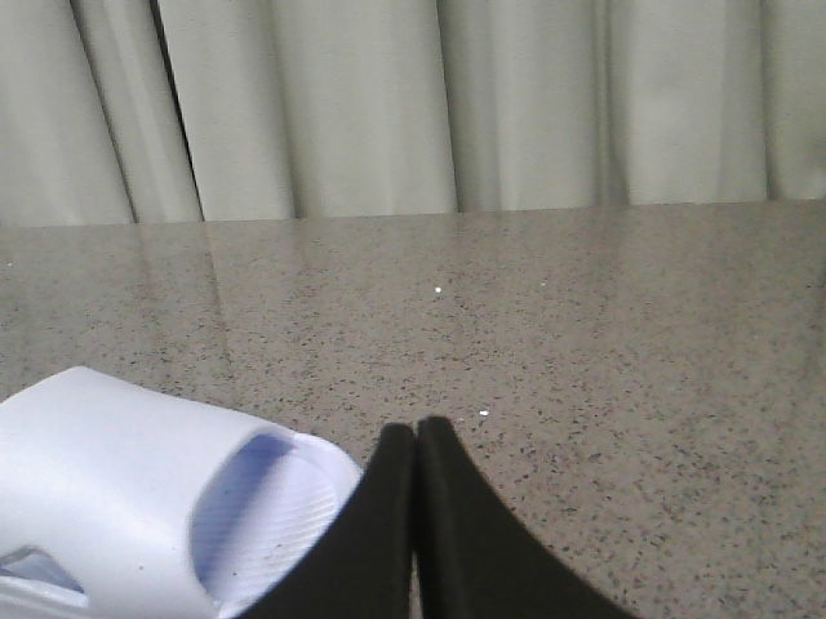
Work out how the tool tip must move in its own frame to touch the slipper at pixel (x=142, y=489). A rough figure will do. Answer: Left: 8 cm / down: 5 cm / forward: 6 cm
